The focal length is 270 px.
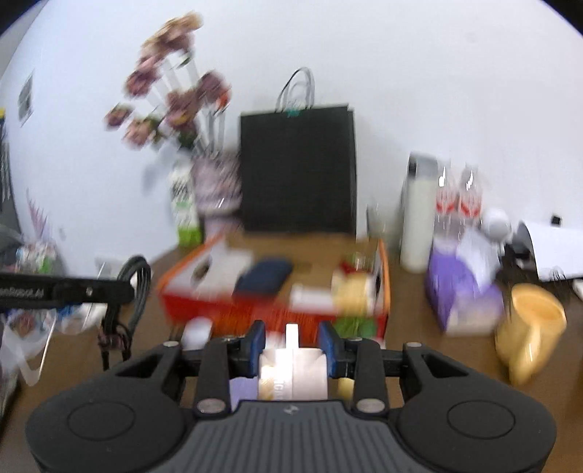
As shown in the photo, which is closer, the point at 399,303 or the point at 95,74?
the point at 399,303

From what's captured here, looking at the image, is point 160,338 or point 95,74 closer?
point 160,338

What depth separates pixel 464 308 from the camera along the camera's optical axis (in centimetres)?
31.6

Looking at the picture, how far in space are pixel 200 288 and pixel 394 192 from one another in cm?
47.1

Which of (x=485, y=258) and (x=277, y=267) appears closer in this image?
(x=485, y=258)

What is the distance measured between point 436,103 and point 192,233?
699mm

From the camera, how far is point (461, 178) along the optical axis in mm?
510

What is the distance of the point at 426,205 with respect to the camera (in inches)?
17.99

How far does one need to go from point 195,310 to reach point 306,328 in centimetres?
16.0

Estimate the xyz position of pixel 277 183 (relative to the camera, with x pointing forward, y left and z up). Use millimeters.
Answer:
(563, 32, 171)

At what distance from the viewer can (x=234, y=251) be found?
1.861ft

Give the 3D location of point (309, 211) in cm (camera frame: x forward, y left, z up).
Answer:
(56.3, -3.7, 10.9)

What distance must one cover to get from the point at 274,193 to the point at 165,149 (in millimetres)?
449

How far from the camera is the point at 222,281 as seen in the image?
0.470 meters

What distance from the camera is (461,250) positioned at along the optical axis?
39.2cm

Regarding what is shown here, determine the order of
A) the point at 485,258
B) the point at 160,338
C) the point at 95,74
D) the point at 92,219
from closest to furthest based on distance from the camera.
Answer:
1. the point at 485,258
2. the point at 160,338
3. the point at 95,74
4. the point at 92,219

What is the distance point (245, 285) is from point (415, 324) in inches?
10.98

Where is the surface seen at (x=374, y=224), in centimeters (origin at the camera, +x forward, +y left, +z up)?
(56.7, -17.8, 8.4)

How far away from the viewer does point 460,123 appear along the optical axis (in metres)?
0.462

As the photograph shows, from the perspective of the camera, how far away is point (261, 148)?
542 millimetres

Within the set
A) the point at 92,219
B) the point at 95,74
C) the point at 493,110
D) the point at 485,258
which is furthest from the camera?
the point at 92,219

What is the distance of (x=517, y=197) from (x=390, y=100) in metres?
0.385

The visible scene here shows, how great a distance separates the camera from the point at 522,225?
467 mm
